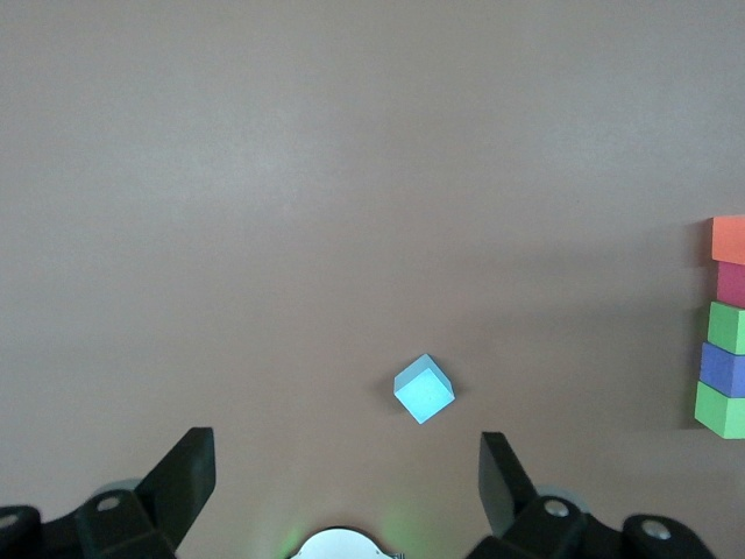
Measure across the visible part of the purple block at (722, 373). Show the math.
Physical size ≈ 5.7 cm
Edges: (721, 392), (725, 351)
Size in pixels = √((725 - 721)² + (392 - 351)²) = 41 px
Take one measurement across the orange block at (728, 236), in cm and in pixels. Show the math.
Physical size ≈ 5.8 cm
Edges: (728, 217), (728, 261)
Size in pixels = 261 - 217 = 44 px
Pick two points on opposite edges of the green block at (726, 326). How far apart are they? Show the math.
Physical size ≈ 6.2 cm
Edges: (726, 305), (726, 351)
Size in pixels = 351 - 305 = 46 px
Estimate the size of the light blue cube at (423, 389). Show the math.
Physical size ≈ 7.7 cm
Edges: (406, 368), (440, 410)
Size in pixels = √((440 - 406)² + (410 - 368)²) = 54 px
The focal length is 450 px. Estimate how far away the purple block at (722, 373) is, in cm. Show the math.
Distance = focal length × physical size / size in pixels = 450 × 5.7 / 41 = 62.6 cm
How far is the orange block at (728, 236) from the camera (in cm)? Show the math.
Distance = focal length × physical size / size in pixels = 450 × 5.8 / 44 = 59.3 cm
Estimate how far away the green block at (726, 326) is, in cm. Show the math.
Distance = focal length × physical size / size in pixels = 450 × 6.2 / 46 = 60.7 cm
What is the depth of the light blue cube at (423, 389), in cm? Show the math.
Distance = focal length × physical size / size in pixels = 450 × 7.7 / 54 = 64.2 cm
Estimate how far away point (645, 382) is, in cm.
66.6
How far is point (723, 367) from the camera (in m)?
0.61
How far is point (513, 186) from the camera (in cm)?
61.9
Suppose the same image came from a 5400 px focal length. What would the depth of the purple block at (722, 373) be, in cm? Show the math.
Distance = focal length × physical size / size in pixels = 5400 × 5.7 / 41 = 750.7 cm
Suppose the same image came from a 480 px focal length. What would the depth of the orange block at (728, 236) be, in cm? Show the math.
Distance = focal length × physical size / size in pixels = 480 × 5.8 / 44 = 63.3 cm
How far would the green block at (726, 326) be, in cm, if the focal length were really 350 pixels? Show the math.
Distance = focal length × physical size / size in pixels = 350 × 6.2 / 46 = 47.2 cm
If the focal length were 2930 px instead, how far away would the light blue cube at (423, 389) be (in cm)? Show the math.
Distance = focal length × physical size / size in pixels = 2930 × 7.7 / 54 = 417.8 cm
